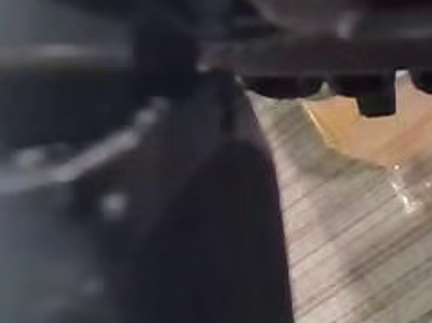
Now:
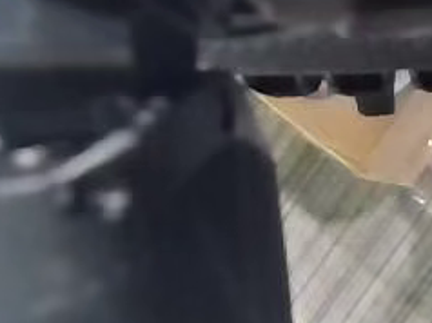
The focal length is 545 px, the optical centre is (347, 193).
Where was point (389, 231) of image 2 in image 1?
[357, 203]
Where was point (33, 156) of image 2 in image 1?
moved
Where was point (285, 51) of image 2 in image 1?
on the gripper
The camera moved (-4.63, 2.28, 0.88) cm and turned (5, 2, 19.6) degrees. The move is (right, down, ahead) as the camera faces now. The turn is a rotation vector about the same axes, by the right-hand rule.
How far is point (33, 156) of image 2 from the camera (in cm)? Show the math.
In image 1: it moved, so can't triangulate
Depth: about 3.9 cm
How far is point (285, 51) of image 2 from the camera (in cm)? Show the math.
In image 1: it moves with the camera, so can't triangulate
Depth: about 5.5 cm
